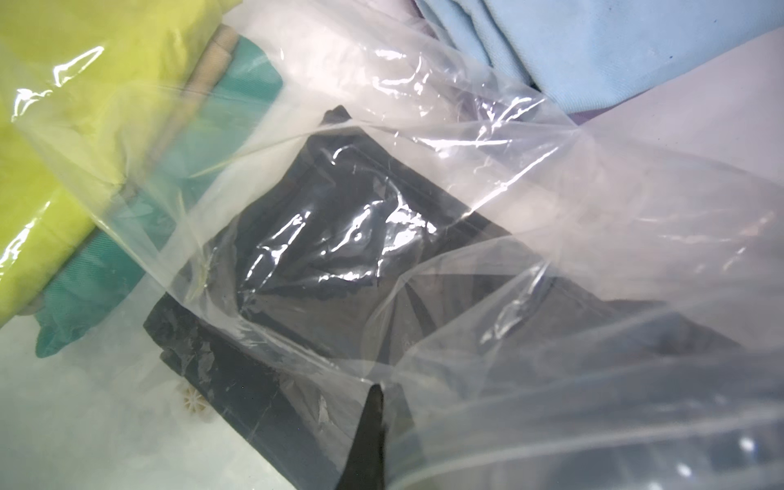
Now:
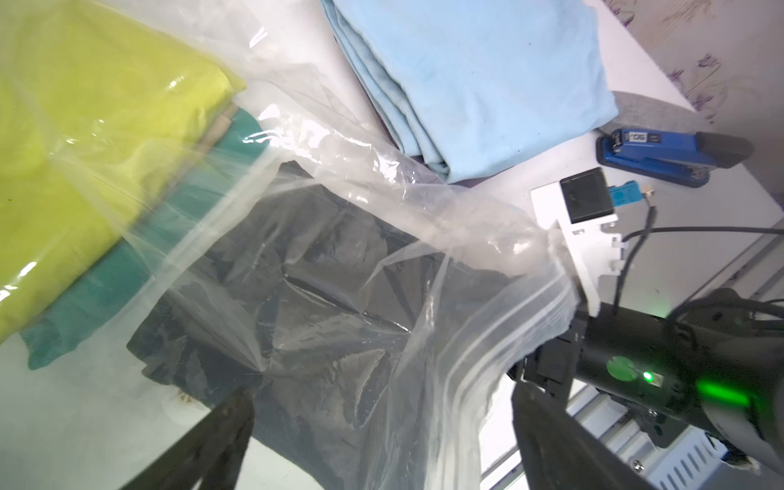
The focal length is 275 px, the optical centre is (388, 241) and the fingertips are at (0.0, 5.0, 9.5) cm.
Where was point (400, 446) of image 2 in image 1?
out of view
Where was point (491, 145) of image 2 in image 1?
[620, 51]
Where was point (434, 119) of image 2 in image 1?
[519, 13]
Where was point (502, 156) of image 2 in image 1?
[638, 69]
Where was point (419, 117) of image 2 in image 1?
[492, 12]
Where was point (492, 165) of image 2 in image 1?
[618, 86]
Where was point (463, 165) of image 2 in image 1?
[568, 89]
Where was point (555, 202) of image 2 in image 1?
out of view
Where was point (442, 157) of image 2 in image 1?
[530, 77]
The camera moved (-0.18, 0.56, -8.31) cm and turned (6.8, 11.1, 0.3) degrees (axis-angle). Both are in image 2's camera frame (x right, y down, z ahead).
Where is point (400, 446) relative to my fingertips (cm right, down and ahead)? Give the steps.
Same point in image 1: out of view, so can't triangulate
Estimated depth ~ 22.0 cm
Right of the camera ~ 1.0 cm
Down from the camera ~ 15.3 cm
Offset = (right, down, depth) - fingertips = (1.0, 15.3, 22.0) - (0.0, 5.0, 9.5) = (1.0, 10.3, 12.5) cm
Would closing now pinch that exact spot? no
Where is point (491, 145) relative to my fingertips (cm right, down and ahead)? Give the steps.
Same point in image 1: (620, 51)
Lens distortion: small
With the camera's turn undone = (620, 51) rotated by (-6.8, -11.1, -0.3) degrees = (529, 114)
Parallax in x = 529 - 491 = 38 px
Pixels from centre = 529 - 388 = 141 px
Depth = (focal length * move right - pixels from centre * move ahead) / parallax = (275 * (-0.18) - 141 * (-8.31)) / 38 = (-49.5 - (-1171.71)) / 38 = 1122.21 / 38 = 29.5 cm
Right of the camera ~ 11.1 cm
Down from the camera ~ -9.6 cm
Offset = (right, down, depth) - fingertips = (11.1, -9.6, 29.5) - (0.0, 5.0, 9.5) = (11.1, -14.6, 20.0) cm
Would closing now pinch that exact spot? no
